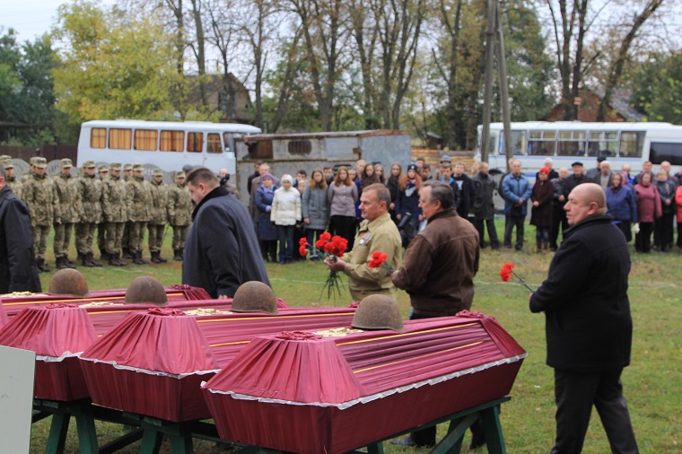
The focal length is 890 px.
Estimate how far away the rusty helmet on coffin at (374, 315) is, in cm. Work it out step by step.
Endpoints: (351, 323), (403, 323)
Physical span ≈ 27.7 cm
Span in pixels = 403 - 351 = 52 px
Distance = focal length · physical span / span in pixels = 890 · 27.7 / 52 = 474.1 cm
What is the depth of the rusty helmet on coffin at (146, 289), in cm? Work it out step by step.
Endpoints: (125, 295), (167, 295)
Physical span ≈ 26.6 cm
Span in pixels = 167 - 125 = 42 px
Distance = focal length · physical span / span in pixels = 890 · 26.6 / 42 = 563.7 cm
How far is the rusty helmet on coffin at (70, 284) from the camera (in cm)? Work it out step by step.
Endpoints: (48, 288), (88, 288)
Physical span ≈ 27.1 cm
Span in pixels = 88 - 48 = 40 px
Distance = focal length · physical span / span in pixels = 890 · 27.1 / 40 = 603.0 cm
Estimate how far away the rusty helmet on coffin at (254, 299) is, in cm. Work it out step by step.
Endpoints: (230, 307), (278, 307)
Physical span ≈ 27.7 cm
Span in pixels = 278 - 230 = 48 px
Distance = focal length · physical span / span in pixels = 890 · 27.7 / 48 = 513.6 cm
